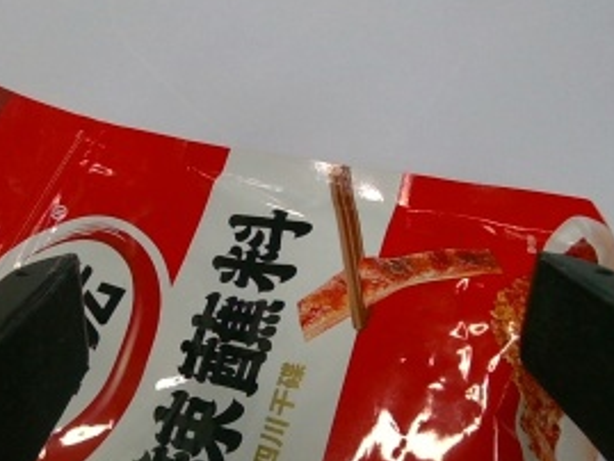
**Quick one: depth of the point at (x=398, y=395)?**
Roughly 4.5 in from the viewpoint.

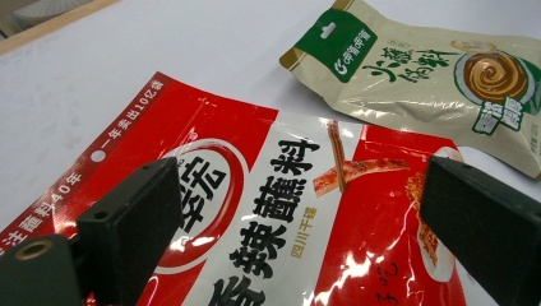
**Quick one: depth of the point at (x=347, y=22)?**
Roughly 9.1 in from the viewpoint.

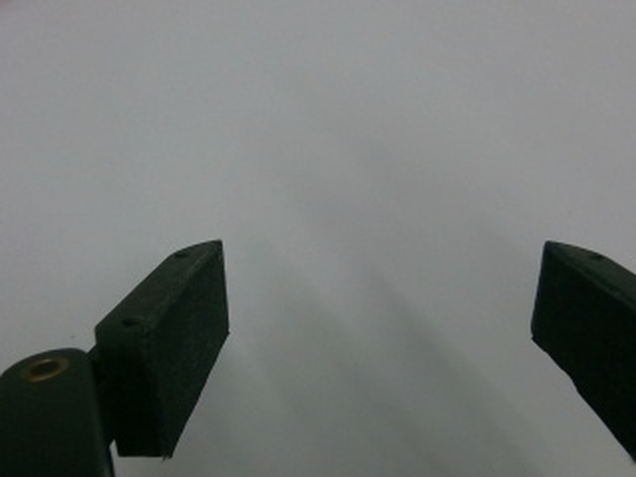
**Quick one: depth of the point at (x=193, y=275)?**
Roughly 3.2 in from the viewpoint.

